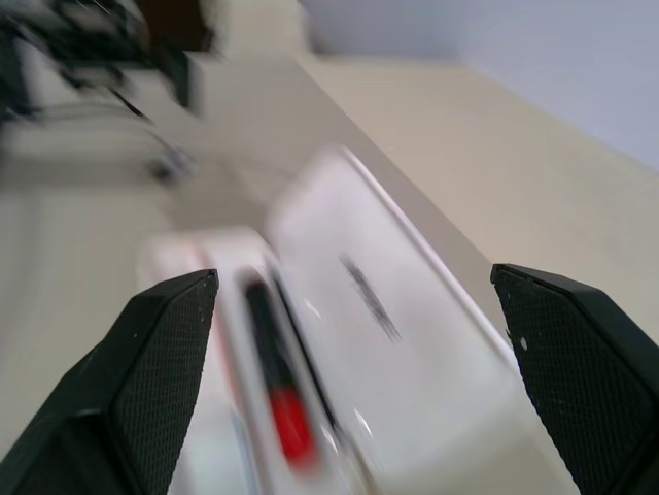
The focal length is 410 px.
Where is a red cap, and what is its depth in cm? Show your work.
Location: (296, 438)
Opposite edges: (282, 389), (303, 462)
Span in the image = √((303 - 282)² + (462 - 389)²) = 76 px
Real span ≈ 3.9 cm
Depth = focal length · real span / span in the image = 410 · 3.9 / 76 = 21.0 cm
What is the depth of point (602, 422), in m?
0.063
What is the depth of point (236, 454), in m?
0.207
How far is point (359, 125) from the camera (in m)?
0.536
